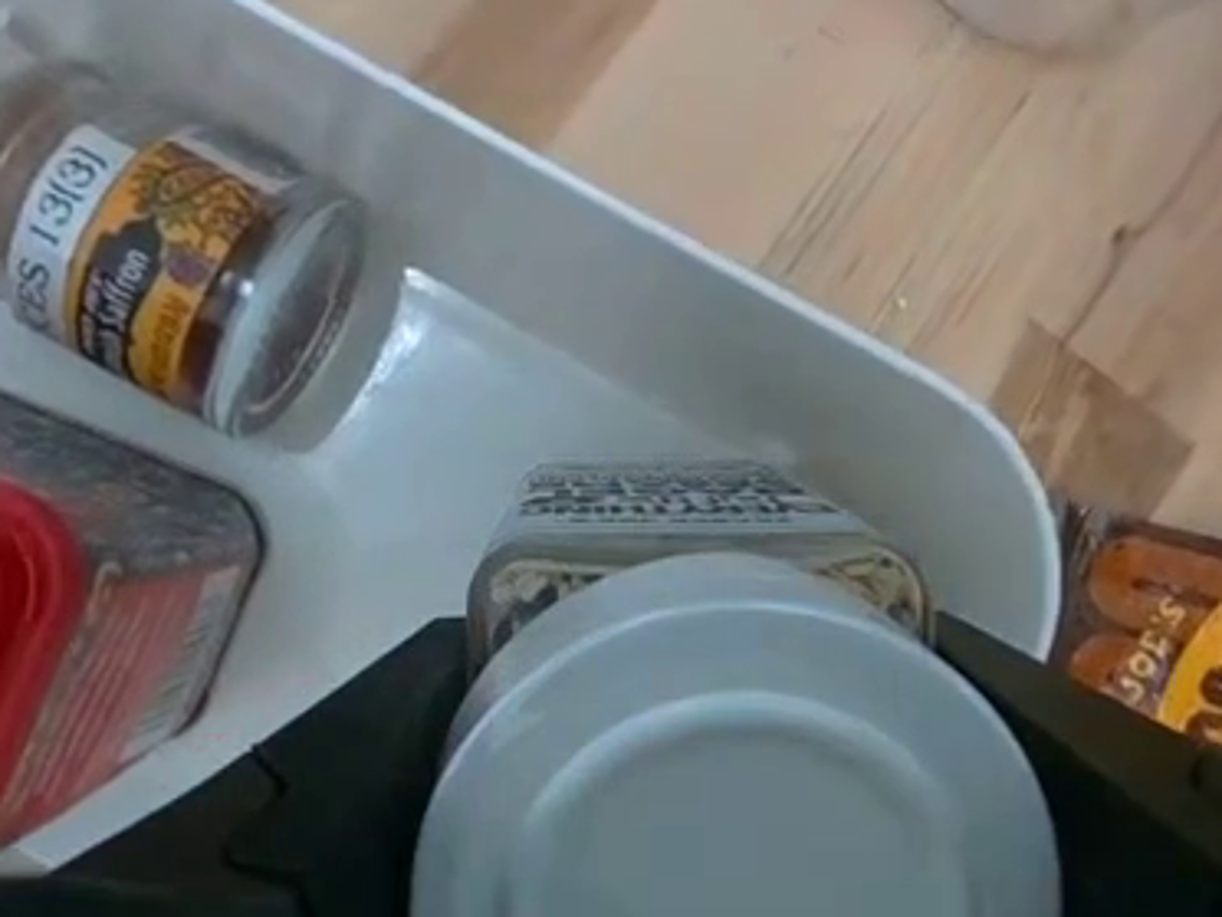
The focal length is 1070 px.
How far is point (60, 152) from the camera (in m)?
0.151
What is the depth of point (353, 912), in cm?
6.8
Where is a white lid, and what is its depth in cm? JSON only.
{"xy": [740, 852], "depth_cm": 7.0}
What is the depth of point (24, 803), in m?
0.121
